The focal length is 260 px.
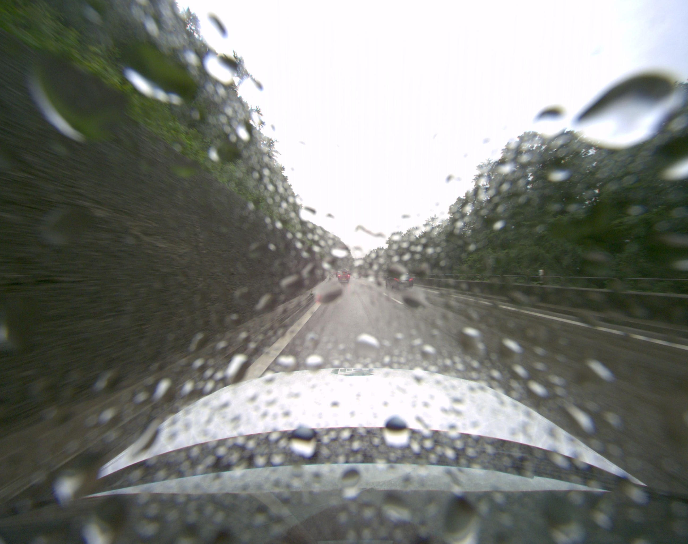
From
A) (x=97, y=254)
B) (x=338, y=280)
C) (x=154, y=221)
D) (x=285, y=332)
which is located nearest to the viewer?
(x=97, y=254)

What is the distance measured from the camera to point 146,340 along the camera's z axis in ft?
12.7

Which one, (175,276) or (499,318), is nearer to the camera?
(175,276)

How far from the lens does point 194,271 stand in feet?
17.8

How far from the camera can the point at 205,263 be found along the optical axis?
5.96 metres

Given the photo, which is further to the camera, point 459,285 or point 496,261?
point 496,261

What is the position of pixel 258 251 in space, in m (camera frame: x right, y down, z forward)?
(-3.55, -0.72, 10.09)

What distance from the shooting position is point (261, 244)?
420 inches

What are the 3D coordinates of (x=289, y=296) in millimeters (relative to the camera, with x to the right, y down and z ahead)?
(-2910, 1287, 12714)

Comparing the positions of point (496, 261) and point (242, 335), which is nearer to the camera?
point (242, 335)

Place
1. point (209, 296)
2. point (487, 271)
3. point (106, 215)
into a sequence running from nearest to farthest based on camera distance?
point (106, 215)
point (209, 296)
point (487, 271)

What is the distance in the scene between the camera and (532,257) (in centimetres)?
2048

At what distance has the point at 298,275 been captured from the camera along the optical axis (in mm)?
16715

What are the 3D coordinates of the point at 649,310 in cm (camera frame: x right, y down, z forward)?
(809, 106, 694)

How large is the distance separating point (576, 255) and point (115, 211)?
945 inches

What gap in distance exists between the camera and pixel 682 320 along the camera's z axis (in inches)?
246

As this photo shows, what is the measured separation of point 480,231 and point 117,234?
134 feet

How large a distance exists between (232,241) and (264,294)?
217 cm

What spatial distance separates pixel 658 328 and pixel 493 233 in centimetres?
2316

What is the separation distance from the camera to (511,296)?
12844 mm

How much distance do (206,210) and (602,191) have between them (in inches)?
1030

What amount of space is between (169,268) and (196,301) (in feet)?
2.69

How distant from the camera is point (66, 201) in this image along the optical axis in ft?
10.6
